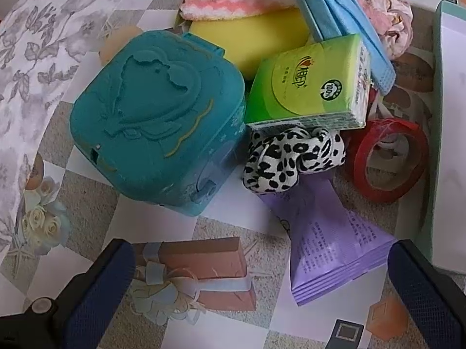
(1) If the robot pushed the black-and-white spotted scrunchie located at 293,158 sideways toward the red tape roll, would it push to the left or right, as seen by the camera?
Solution: right
(2) To focus on the red tape roll instead of the black-and-white spotted scrunchie located at 293,158, should a photographer set the lens farther or nearer?
Solution: farther
(3) Of the two ends of the x-interval covering the green tissue pack and the red tape roll, which, right or left, is set by the green tissue pack?
Solution: left
(4) With image x growing to the right, if the target is the black-and-white spotted scrunchie located at 293,158 and the gripper is at the floral pink scrunchie located at 390,22, is the error (target x minus gripper x) negative or positive?
Solution: negative
(5) When rendering a z-buffer whose values increase with distance from the camera, which has the larger value, the yellow sponge or the purple packet located at 334,236?
Solution: the yellow sponge
(6) Viewing this photo upside down, on which side of the green tissue pack does the floral pink scrunchie located at 390,22 appear: right or left?
Solution: left
